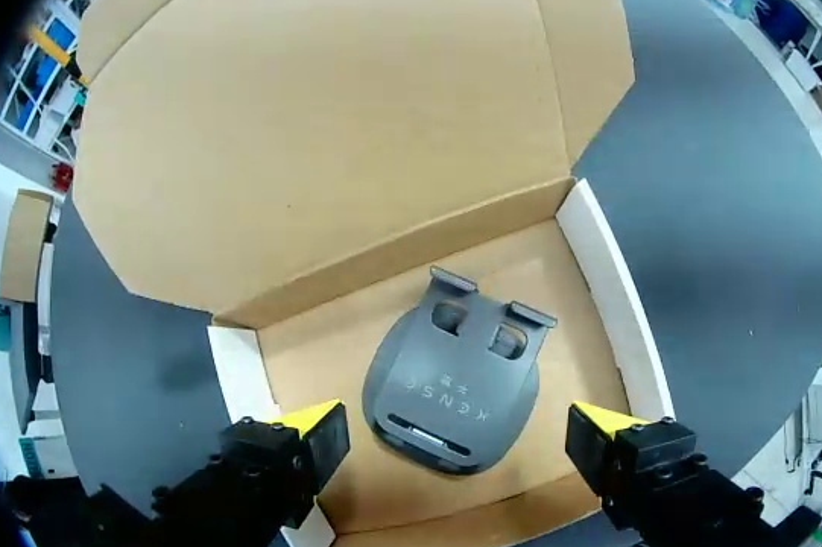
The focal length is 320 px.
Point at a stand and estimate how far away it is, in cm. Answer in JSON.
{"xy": [447, 374], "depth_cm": 13.3}
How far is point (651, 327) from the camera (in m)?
0.154
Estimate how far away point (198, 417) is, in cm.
15.5
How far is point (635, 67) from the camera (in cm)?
18.4
